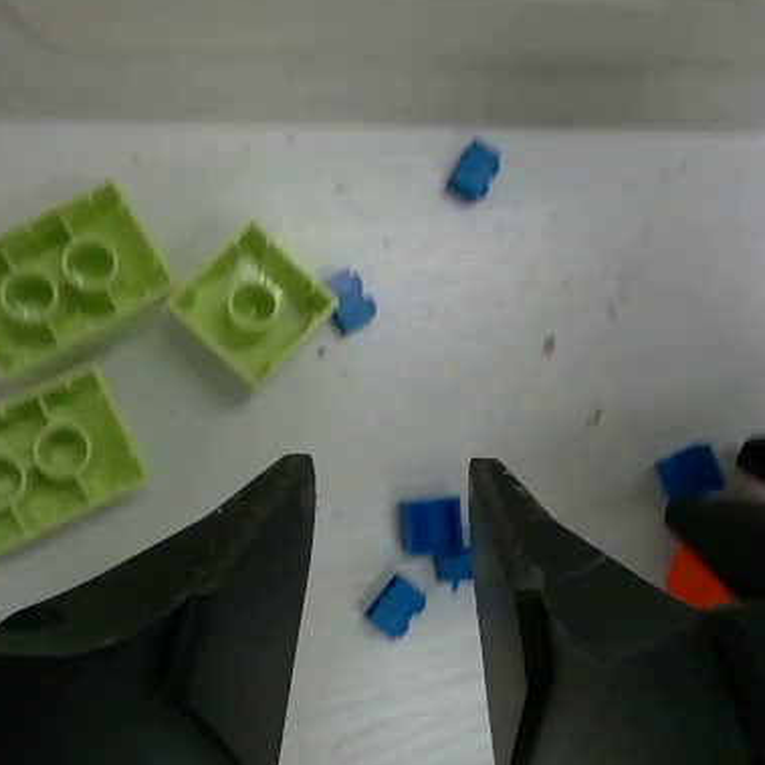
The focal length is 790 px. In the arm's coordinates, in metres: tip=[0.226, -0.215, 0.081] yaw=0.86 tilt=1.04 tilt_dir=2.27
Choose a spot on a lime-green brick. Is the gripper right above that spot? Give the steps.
Lime-green brick: pixel (49, 457)
Spot straight below the gripper: (342, 480)
Error right in the image ≈ -0.074 m
Error up in the image ≈ 0.006 m
Image right, in the arm's axes = (cos(yaw), sin(yaw)) = (cos(0.86), sin(0.86)) = (0.652, 0.758)
Image up, in the arm's axes = (-sin(yaw), cos(yaw)) = (-0.758, 0.652)
Move = error right × image right + error up × image up = -0.074 × (0.652, 0.758) + 0.006 × (-0.758, 0.652) = (-0.053, -0.052) m
Goal = tip + move = (0.226, -0.215) + (-0.053, -0.052) = (0.173, -0.267) m
Distance to move = √((-0.053)² + (-0.052)²) = 0.074 m
Lined up (within 0.02 m)? 0.074 ≥ 0.02, so no
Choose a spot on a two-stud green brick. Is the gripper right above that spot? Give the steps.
Two-stud green brick: pixel (49, 287)
Spot straight below the gripper: (342, 480)
Error right in the image ≈ -0.076 m
Error up in the image ≈ 0.047 m
Image right, in the arm's axes = (cos(yaw), sin(yaw)) = (cos(0.86), sin(0.86)) = (0.652, 0.758)
Image up, in the arm's axes = (-sin(yaw), cos(yaw)) = (-0.758, 0.652)
Move = error right × image right + error up × image up = -0.076 × (0.652, 0.758) + 0.047 × (-0.758, 0.652) = (-0.085, -0.027) m
Goal = tip + move = (0.226, -0.215) + (-0.085, -0.027) = (0.141, -0.242) m
Distance to move = √((-0.085)² + (-0.027)²) = 0.089 m
Lined up (within 0.02 m)? 0.089 ≥ 0.02, so no
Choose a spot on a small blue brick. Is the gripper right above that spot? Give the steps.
Small blue brick: pixel (691, 473)
Spot straight below the gripper: (342, 480)
Error right in the image ≈ 0.109 m
Error up in the image ≈ 0.002 m
Image right, in the arm's axes = (cos(yaw), sin(yaw)) = (cos(0.86), sin(0.86)) = (0.652, 0.758)
Image up, in the arm's axes = (-sin(yaw), cos(yaw)) = (-0.758, 0.652)
Move = error right × image right + error up × image up = 0.109 × (0.652, 0.758) + 0.002 × (-0.758, 0.652) = (0.070, 0.084) m
Goal = tip + move = (0.226, -0.215) + (0.070, 0.084) = (0.296, -0.131) m
Distance to move = √(0.070² + 0.084²) = 0.109 m
Lined up (within 0.02 m)? 0.109 ≥ 0.02, so no
